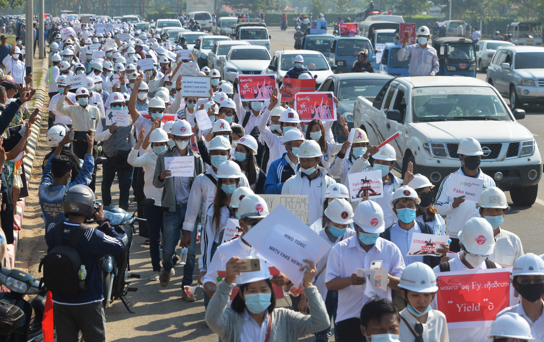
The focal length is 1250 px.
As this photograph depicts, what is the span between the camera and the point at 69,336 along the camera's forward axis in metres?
9.95

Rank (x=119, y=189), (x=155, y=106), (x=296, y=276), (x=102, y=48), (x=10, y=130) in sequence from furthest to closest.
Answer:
(x=102, y=48)
(x=119, y=189)
(x=155, y=106)
(x=10, y=130)
(x=296, y=276)

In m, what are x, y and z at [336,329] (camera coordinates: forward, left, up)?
(9.65, -0.50, -1.22)

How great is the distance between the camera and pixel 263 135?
18703 mm

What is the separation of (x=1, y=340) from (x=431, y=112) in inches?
512

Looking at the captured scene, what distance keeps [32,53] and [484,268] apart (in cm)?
3816

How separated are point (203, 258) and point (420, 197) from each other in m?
2.20

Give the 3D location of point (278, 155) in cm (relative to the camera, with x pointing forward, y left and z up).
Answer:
(1800, -9, 22)

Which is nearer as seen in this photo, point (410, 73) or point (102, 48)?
point (410, 73)

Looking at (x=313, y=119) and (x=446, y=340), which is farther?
(x=313, y=119)

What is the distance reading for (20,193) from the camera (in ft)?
60.6

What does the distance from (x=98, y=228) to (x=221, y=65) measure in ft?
125

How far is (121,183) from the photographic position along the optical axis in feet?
68.9

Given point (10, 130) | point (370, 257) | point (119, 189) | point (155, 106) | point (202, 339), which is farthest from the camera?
point (119, 189)

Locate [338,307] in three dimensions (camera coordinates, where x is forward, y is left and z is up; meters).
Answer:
(9.56, -0.51, -1.04)

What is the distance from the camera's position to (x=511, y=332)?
7.06 meters

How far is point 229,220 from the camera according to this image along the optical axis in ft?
34.2

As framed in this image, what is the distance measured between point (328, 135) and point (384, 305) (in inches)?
455

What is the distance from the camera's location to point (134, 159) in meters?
16.0

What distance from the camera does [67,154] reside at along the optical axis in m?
15.8

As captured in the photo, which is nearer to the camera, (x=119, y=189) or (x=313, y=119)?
(x=313, y=119)

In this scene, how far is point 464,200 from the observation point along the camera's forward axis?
41.3 feet

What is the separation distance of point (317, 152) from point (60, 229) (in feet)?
13.1
